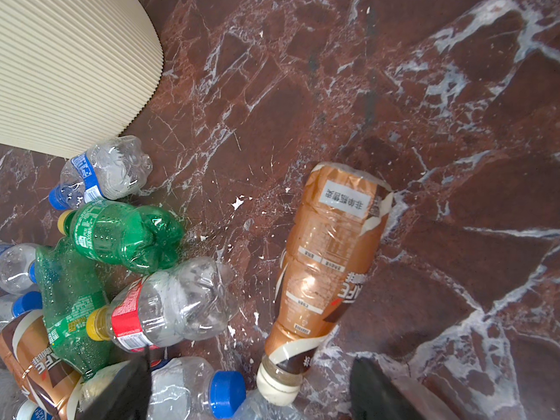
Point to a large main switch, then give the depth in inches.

I can't find the large main switch in this picture.

